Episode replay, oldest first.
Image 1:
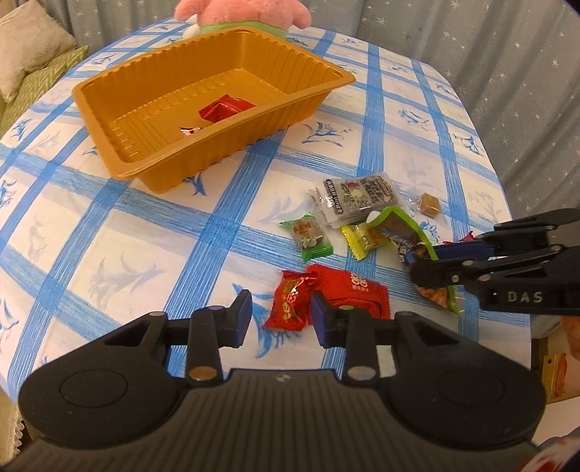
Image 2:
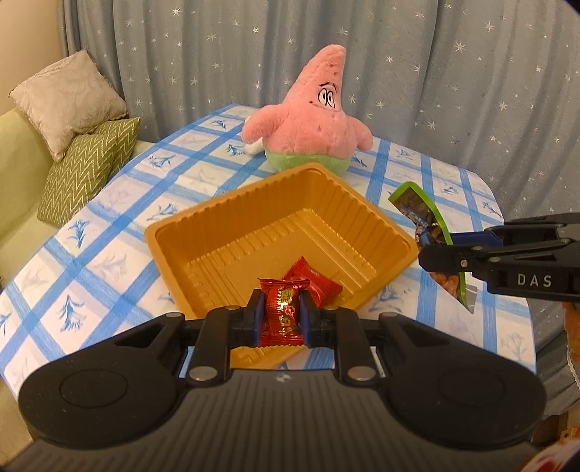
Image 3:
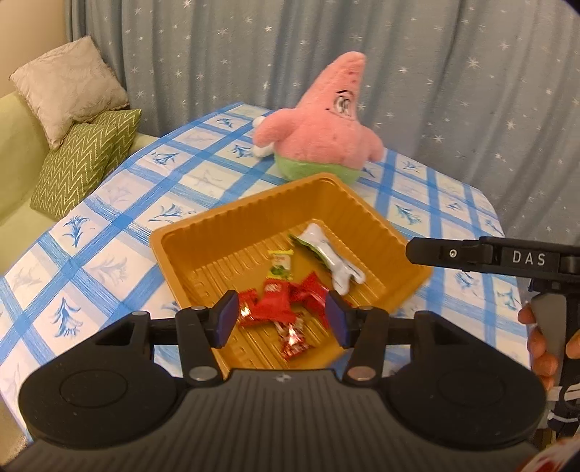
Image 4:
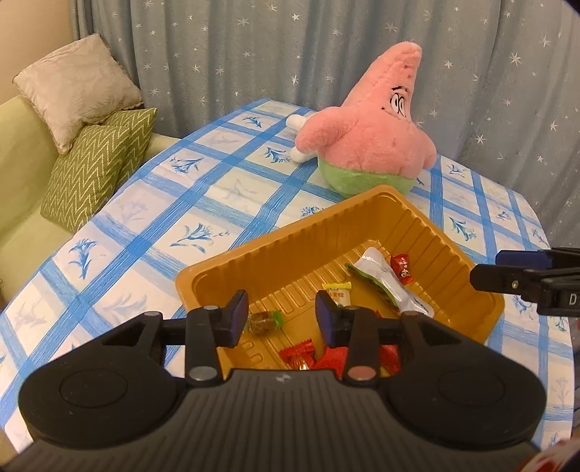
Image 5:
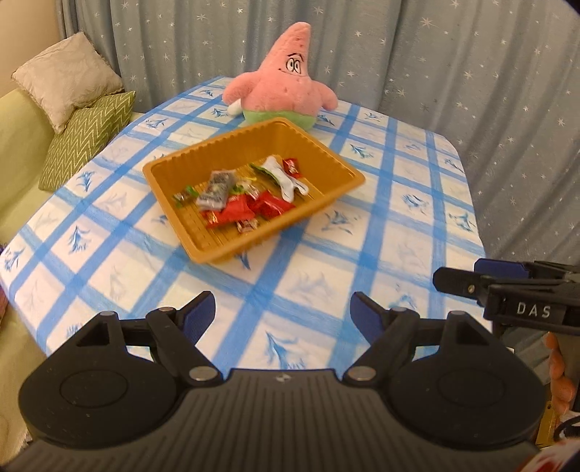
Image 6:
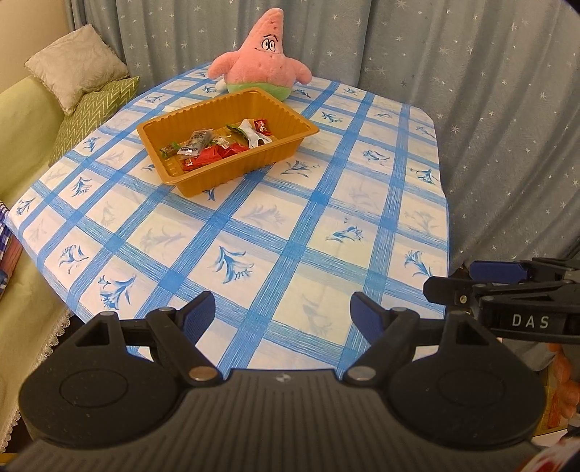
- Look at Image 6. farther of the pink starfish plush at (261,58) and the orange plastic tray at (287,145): The pink starfish plush.
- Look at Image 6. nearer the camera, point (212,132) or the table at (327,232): The table at (327,232).
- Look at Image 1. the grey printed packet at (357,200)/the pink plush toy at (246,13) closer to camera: The grey printed packet.
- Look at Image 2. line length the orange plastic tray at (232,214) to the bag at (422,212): 9.6 inches.
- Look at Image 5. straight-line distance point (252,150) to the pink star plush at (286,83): 5.8 inches.
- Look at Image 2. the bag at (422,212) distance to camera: 7.0 inches.
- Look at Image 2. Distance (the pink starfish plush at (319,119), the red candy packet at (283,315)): 13.6 inches.
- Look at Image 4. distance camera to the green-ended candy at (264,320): 9.7 inches.
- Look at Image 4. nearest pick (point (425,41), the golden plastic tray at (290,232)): The golden plastic tray at (290,232).
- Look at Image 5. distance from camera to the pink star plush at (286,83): 18.2 inches.
